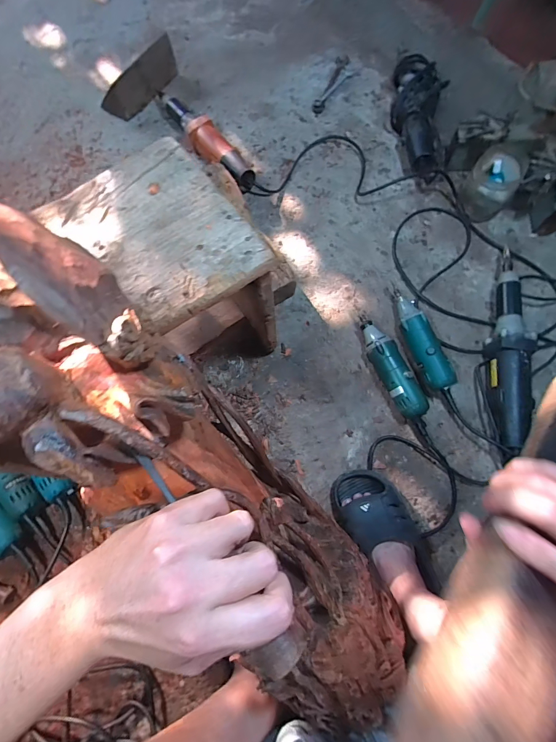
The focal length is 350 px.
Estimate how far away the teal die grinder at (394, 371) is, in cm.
64.8
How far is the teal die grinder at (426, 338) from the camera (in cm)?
65.7
